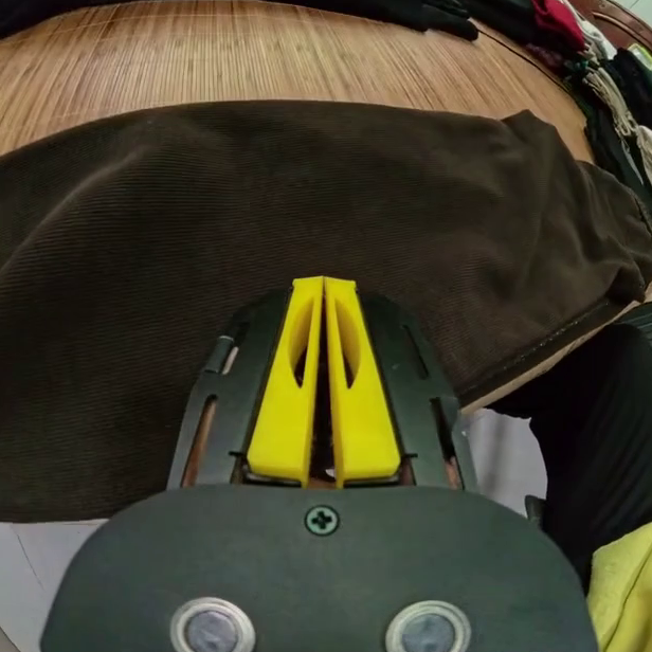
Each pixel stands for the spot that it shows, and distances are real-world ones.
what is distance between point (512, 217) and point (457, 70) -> 400 mm
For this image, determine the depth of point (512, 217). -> 318 mm
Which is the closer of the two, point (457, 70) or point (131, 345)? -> point (131, 345)
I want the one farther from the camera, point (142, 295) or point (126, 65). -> point (126, 65)
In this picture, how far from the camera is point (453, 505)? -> 54 mm
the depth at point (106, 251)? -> 170 mm
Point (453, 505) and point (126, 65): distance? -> 458 mm
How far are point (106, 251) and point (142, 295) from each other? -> 44 mm
